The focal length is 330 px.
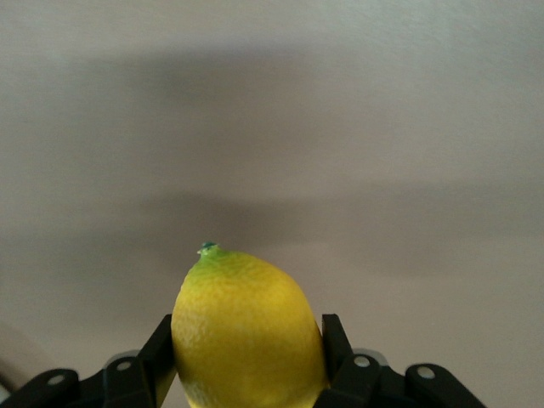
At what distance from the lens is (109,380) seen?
102mm

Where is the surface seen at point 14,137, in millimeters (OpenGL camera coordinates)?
(-196, 51, -245)

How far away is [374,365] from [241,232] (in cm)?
17.4

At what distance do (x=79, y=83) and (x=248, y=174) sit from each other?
0.431ft

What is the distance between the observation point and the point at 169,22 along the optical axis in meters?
0.20

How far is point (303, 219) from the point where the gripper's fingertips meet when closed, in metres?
0.11

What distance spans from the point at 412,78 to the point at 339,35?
54mm

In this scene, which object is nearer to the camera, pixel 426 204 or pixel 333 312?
pixel 426 204

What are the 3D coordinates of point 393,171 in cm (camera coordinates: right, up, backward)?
(8.5, 2.4, -23.5)

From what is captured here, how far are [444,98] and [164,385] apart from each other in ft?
0.73

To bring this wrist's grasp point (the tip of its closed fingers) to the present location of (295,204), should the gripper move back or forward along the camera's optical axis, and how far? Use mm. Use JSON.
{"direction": "forward", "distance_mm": 90}

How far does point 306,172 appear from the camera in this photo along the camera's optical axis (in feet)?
0.79

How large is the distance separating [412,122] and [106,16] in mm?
207

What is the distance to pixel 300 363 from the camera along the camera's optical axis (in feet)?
0.38

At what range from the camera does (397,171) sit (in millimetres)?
235

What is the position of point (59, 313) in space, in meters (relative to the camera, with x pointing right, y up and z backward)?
(-0.217, -0.110, -0.330)

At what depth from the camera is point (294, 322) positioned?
121 millimetres

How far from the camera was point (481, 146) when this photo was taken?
222 millimetres

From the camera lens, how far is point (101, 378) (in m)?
0.11

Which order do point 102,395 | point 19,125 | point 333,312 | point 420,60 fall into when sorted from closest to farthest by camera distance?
point 102,395, point 420,60, point 19,125, point 333,312

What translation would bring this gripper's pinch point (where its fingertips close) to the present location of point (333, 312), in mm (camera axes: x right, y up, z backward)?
(65, -39, -138)

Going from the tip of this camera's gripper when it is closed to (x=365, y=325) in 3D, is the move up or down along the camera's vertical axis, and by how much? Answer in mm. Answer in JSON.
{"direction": "down", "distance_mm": 53}

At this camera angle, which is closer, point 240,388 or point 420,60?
point 240,388

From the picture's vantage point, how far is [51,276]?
308 mm

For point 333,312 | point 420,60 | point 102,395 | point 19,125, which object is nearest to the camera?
point 102,395

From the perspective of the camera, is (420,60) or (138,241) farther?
(138,241)

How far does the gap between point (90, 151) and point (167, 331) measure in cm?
17.2
